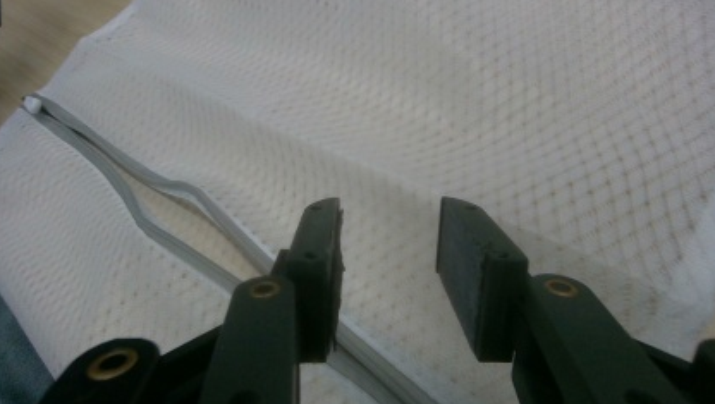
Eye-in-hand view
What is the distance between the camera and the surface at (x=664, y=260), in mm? about 122 millimeters
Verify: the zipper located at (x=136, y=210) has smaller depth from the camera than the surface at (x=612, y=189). nope
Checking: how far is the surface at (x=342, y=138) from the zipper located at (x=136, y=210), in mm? about 124 millimeters
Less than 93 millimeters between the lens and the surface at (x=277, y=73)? nope
